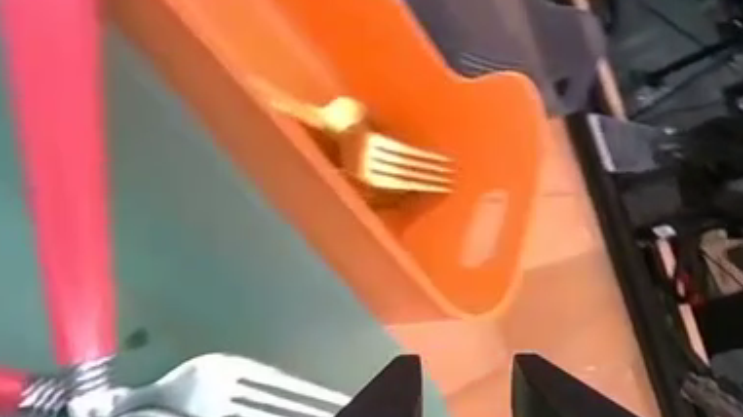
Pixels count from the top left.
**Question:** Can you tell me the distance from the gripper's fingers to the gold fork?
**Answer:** roughly 0.177 metres

